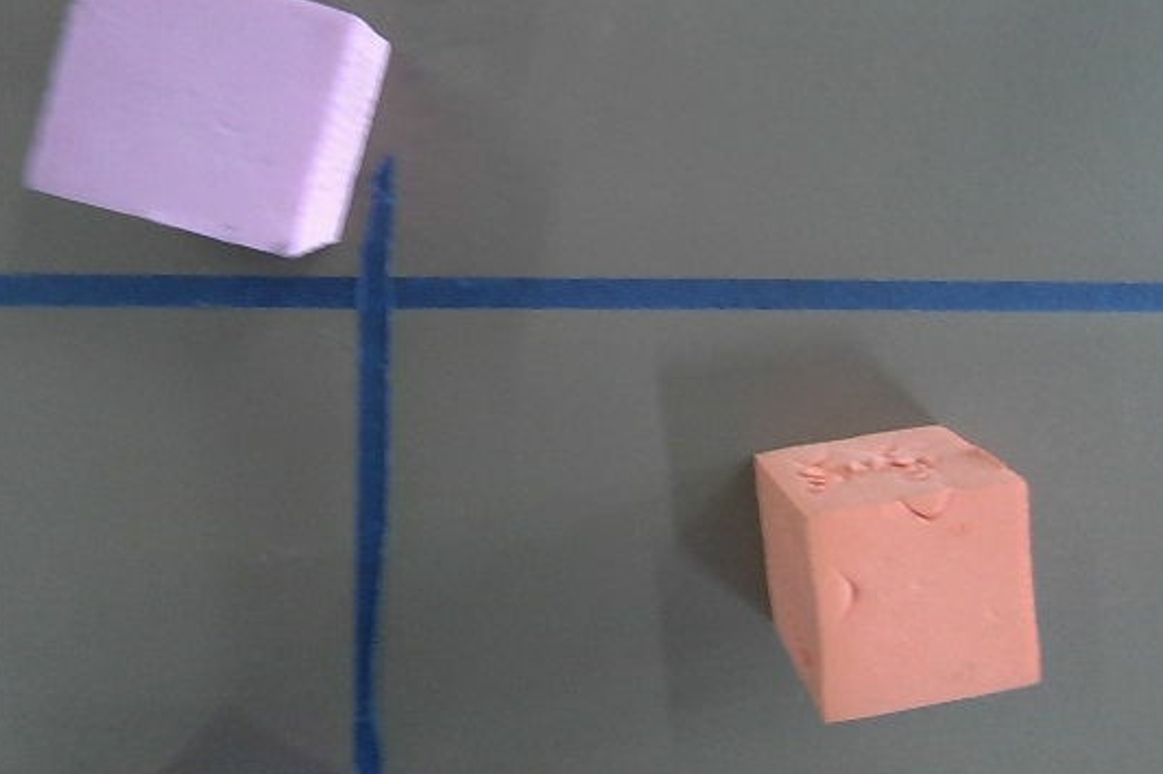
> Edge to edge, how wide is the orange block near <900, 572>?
~7.8cm
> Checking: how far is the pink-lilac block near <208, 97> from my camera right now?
~23.3cm
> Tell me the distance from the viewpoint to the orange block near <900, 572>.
~26.4cm
